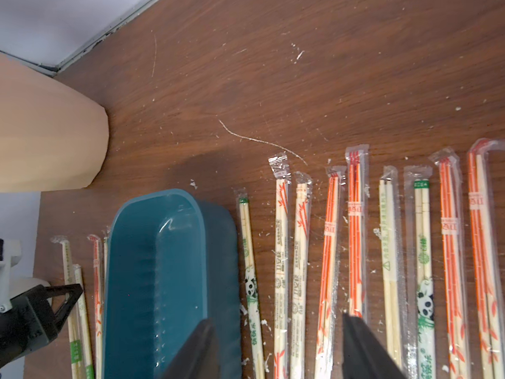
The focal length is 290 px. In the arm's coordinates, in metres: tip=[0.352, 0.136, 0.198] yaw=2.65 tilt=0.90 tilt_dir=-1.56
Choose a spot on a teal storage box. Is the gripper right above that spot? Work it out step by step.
Teal storage box: pixel (158, 291)
Going straight down, the gripper lands at: (279, 340)
Offset right in the picture: about -0.283 m
Offset up in the picture: about -0.008 m, ignoring height (the point only appears above the landing spot because of the viewpoint)
Picture right, in the arm's axes = (cos(yaw), sin(yaw)) = (cos(2.65), sin(2.65)) = (-0.882, 0.472)
Picture up, in the arm's axes = (-sin(yaw), cos(yaw)) = (-0.472, -0.882)
Move = offset right * picture right + offset up * picture up = -0.283 * (-0.882, 0.472) + (-0.008) * (-0.472, -0.882) = (0.253, -0.127) m
New position = tip + move = (0.352, 0.136) + (0.253, -0.127) = (0.605, 0.009) m
Length of the move = sqrt(0.253^2 + (-0.127)^2) = 0.283 m
Lined up (within 0.02 m)? 0.283 >= 0.02, so no
